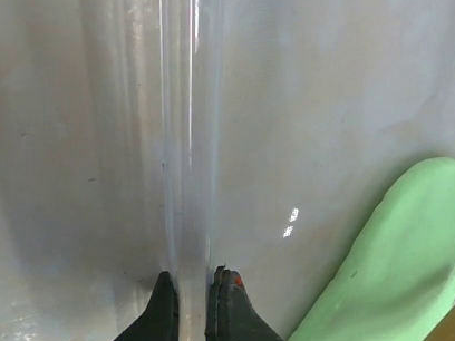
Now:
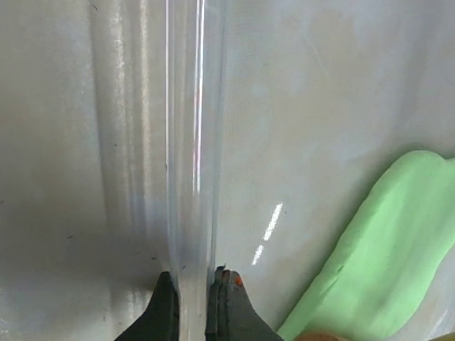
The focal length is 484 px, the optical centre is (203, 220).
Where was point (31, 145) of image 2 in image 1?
[55, 76]
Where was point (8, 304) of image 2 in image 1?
[27, 246]
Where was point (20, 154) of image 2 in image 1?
[43, 84]
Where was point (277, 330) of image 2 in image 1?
on the gripper
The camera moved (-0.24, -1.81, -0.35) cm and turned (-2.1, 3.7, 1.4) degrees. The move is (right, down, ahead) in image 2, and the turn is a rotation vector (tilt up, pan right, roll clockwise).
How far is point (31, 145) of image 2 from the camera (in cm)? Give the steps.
In image 1: (55, 76)
Lens distortion: small
With the camera's turn undone = (55, 76) rotated by (2.1, -3.7, -1.4) degrees = (14, 57)
Disparity in y = 57 − 145 = -88 px
Pixels from centre = 57 − 220 = -163 px
Depth = (focal length × move down − pixels from centre × move ahead) ÷ disparity = (484 × (-1.81) − (-163) × (-0.35)) ÷ (-88) = (-876.04 − 57.05) ÷ (-88) = -933.09 ÷ (-88) = 10.6 cm
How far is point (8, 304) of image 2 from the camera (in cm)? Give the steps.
In image 1: (27, 246)
Lens distortion: small
With the camera's turn undone = (27, 246) rotated by (2.1, -3.7, -1.4) degrees = (-9, 233)
Disparity in y = 233 − 304 = -71 px
Pixels from centre = 233 − 220 = 13 px
Depth = (focal length × move down − pixels from centre × move ahead) ÷ disparity = (484 × (-1.81) − 13 × (-0.35)) ÷ (-71) = (-876.04 − (-4.55)) ÷ (-71) = -871.49 ÷ (-71) = 12.3 cm
